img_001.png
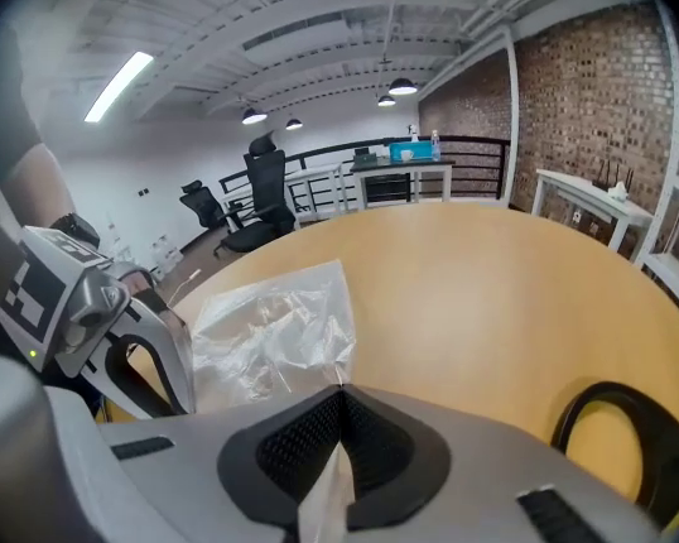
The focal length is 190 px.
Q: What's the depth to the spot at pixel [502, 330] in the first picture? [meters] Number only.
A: 0.14
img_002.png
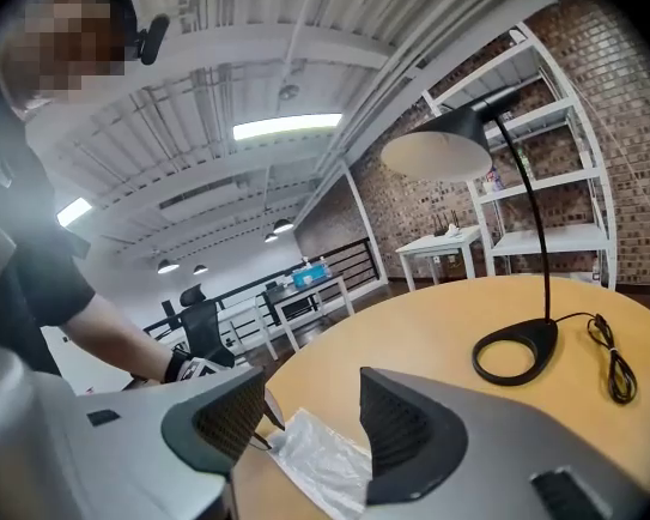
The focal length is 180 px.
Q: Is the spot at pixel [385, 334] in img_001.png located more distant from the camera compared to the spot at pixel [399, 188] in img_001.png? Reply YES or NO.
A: NO
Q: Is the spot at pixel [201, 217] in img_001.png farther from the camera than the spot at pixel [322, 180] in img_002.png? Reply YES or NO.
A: NO
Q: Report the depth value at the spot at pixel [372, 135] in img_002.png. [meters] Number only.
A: 2.42
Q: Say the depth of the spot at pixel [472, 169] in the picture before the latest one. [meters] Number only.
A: 2.25
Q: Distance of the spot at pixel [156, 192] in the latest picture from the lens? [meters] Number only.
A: 1.95
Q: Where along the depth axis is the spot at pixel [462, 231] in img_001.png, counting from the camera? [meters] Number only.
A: 0.31
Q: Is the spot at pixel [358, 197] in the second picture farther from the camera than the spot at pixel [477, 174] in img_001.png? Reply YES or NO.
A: YES
